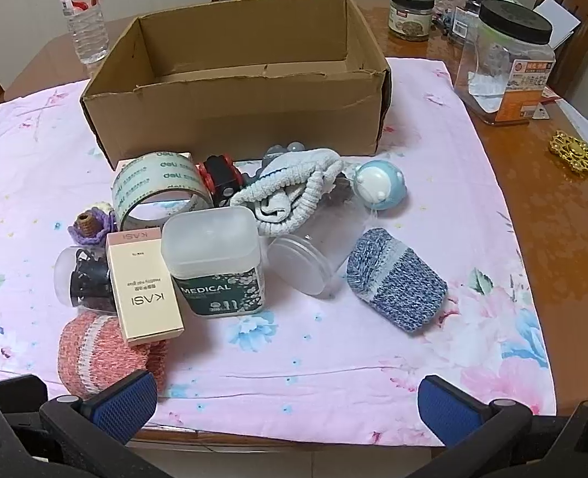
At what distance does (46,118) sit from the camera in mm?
509

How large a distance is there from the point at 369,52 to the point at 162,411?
391 millimetres

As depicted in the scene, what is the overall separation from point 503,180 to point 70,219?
47.0cm

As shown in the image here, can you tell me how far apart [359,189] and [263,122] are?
112 millimetres

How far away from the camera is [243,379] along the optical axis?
0.28m

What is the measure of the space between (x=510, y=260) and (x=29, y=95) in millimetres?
765

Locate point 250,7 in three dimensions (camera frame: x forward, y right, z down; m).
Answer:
(0.477, -0.056, -0.309)

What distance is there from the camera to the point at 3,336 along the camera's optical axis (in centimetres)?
30.5

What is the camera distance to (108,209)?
387mm

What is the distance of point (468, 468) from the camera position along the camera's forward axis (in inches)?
2.33

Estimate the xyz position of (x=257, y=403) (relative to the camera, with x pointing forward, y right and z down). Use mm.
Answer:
(272, -26, 116)

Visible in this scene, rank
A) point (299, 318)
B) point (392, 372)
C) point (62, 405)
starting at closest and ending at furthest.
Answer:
point (62, 405), point (392, 372), point (299, 318)

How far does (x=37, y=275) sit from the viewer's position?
347mm

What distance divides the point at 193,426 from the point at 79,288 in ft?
0.47

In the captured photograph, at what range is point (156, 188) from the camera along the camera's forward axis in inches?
11.56

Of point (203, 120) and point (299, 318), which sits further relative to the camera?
point (203, 120)

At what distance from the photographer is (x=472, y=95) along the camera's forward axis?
471 millimetres

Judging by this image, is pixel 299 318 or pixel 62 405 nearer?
pixel 62 405

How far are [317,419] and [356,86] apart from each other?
0.28m

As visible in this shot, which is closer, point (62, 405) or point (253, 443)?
point (62, 405)

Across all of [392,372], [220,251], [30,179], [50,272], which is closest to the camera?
[220,251]

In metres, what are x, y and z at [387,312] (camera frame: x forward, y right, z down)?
(0.295, 0.070, 0.054)

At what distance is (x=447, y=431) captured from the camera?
10.5 centimetres
